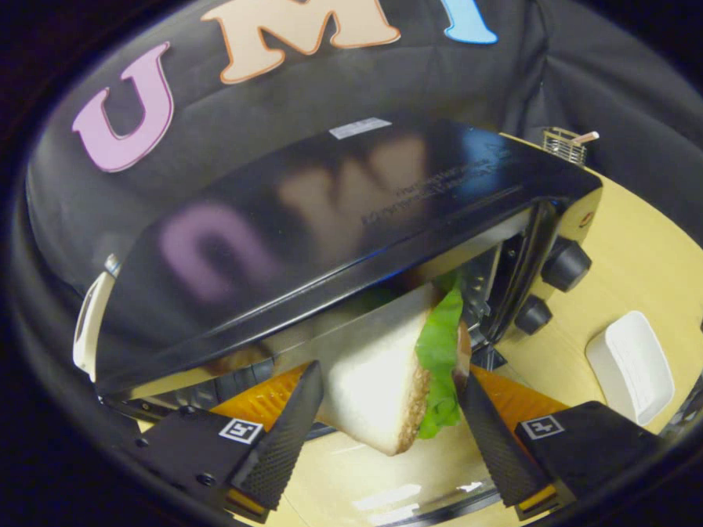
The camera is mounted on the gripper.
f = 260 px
[INFO] additional distance pixel (608, 322) beyond pixel (243, 307): 8 cm
[INFO] pixel (228, 273) compared to pixel (353, 169), nearer: pixel (228, 273)
[INFO] pixel (562, 258) camera distance: 10 cm
